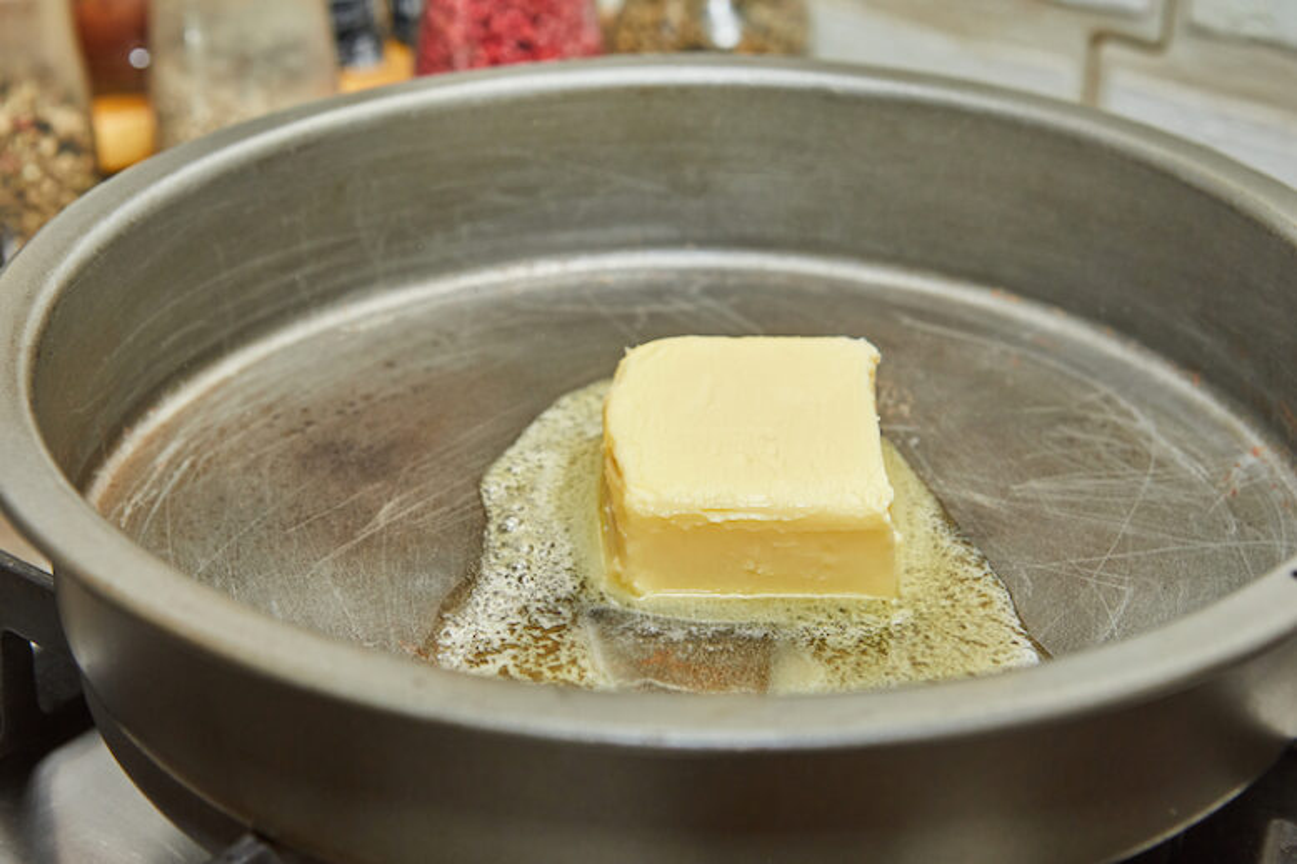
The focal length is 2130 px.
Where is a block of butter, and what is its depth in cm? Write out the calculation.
Pixel: (747, 471)
Opposite edges: (604, 451), (891, 487)
Size in pixels = √((891 − 604)² + (487 − 451)²) = 289 px
Actual size ≈ 5.2 cm
Depth = focal length × actual size ÷ size in pixels = 2130 × 5.2 ÷ 289 = 38.3 cm
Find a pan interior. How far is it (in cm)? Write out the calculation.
Pixel: (490, 351)
Opposite edges: (132, 434), (1291, 467)
Size in pixels = √((1291 − 132)² + (467 − 434)²) = 1159 px
Actual size ≈ 23.7 cm
Depth = focal length × actual size ÷ size in pixels = 2130 × 23.7 ÷ 1159 = 43.6 cm
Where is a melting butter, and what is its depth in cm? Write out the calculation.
Pixel: (704, 632)
Opposite edges: (479, 567), (1029, 637)
Size in pixels = √((1029 − 479)² + (637 − 567)²) = 554 px
Actual size ≈ 9.9 cm
Depth = focal length × actual size ÷ size in pixels = 2130 × 9.9 ÷ 554 = 38.1 cm
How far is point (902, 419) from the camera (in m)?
0.44
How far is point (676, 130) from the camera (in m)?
0.49
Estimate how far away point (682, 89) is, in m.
0.49
